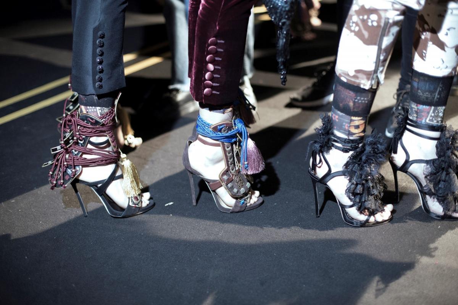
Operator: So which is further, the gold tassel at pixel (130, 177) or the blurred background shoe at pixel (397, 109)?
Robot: blurred background shoe
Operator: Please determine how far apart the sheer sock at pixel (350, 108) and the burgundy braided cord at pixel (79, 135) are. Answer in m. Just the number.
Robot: 0.7
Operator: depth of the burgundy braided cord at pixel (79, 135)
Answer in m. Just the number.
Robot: 1.8
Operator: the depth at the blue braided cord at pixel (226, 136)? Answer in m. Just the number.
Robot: 1.8
